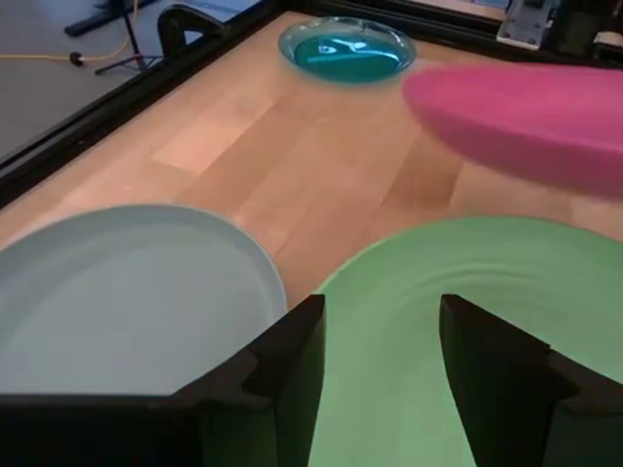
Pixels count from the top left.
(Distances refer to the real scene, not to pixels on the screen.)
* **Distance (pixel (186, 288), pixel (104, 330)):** 0.05 metres
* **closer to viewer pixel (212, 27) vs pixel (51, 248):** pixel (51, 248)
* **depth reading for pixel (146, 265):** 0.28 metres
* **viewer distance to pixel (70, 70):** 2.15 metres
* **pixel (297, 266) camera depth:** 0.28 metres
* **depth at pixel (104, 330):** 0.25 metres
